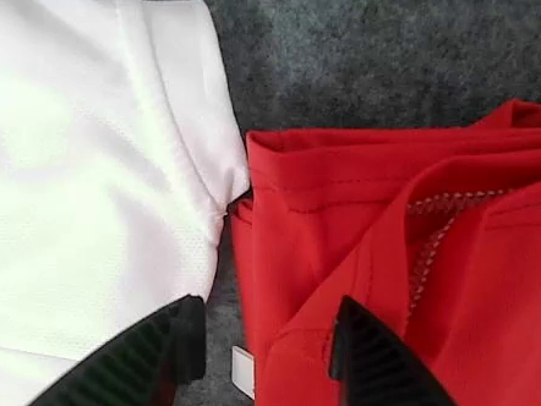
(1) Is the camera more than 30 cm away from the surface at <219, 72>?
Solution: No
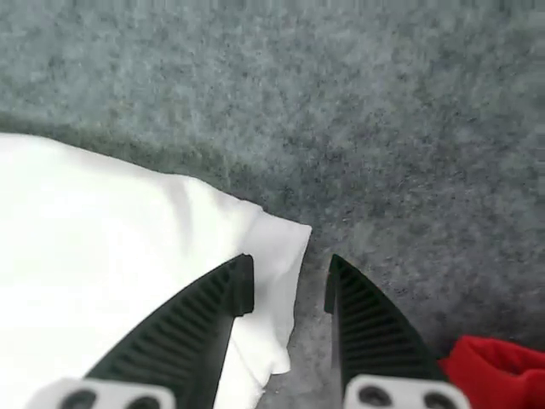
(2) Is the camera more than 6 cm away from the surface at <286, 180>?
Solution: Yes
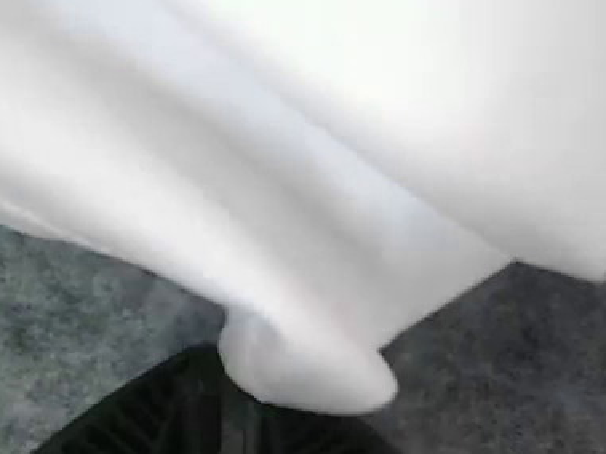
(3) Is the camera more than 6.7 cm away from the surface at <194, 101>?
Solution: Yes
